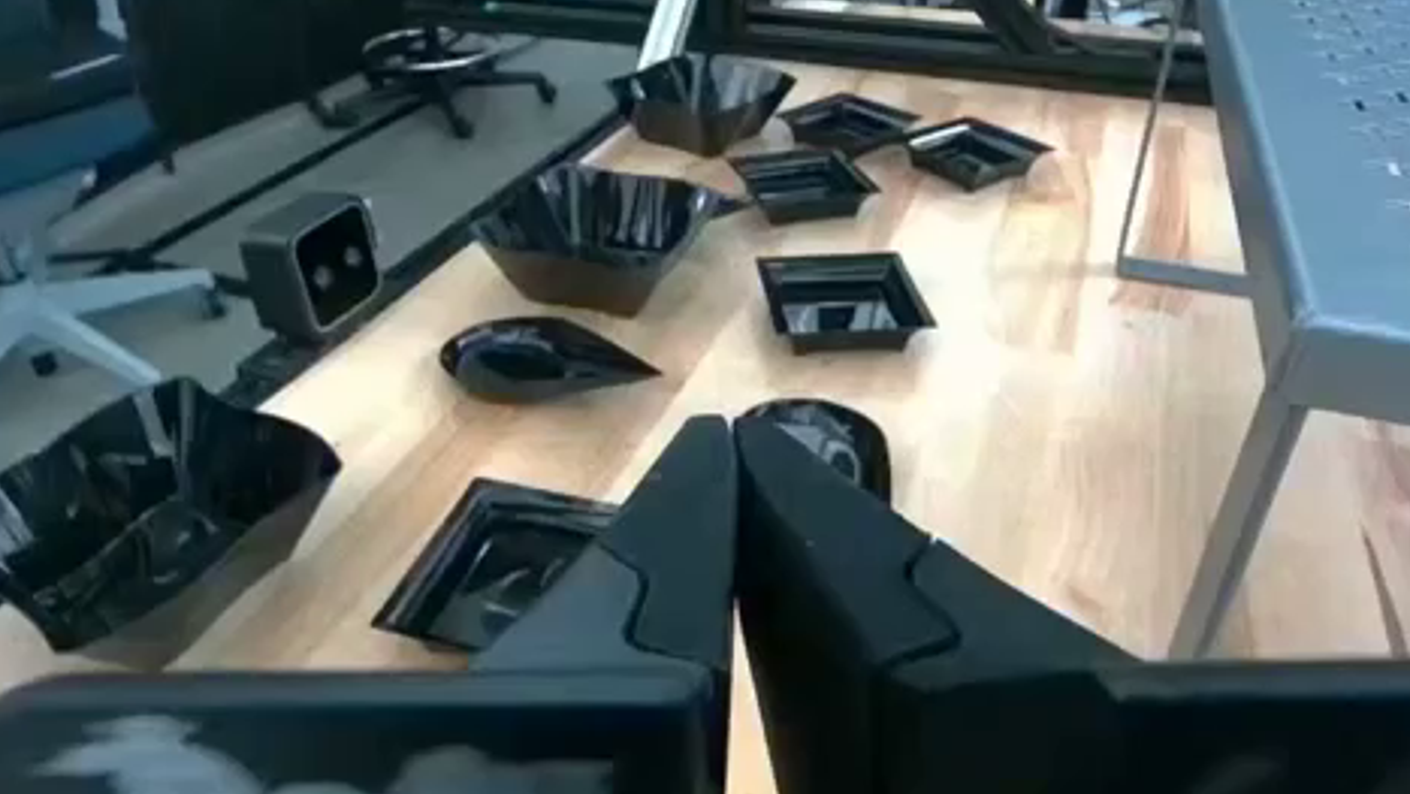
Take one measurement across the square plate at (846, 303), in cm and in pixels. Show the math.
Actual size ~ 6.0 cm
Edge pixels: (772, 305), (923, 299)
Size in the image = sqrt((923 - 772)**2 + (305 - 299)**2) = 151 px
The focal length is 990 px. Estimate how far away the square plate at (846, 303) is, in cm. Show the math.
Distance from the camera = focal length * actual size / size in the image = 990 * 6.0 / 151 = 39.3 cm
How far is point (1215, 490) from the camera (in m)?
0.31
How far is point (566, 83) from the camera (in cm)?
321.8
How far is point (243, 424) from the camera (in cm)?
29.4
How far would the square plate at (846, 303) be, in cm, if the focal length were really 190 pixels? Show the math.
Distance from the camera = focal length * actual size / size in the image = 190 * 6.0 / 151 = 7.5 cm
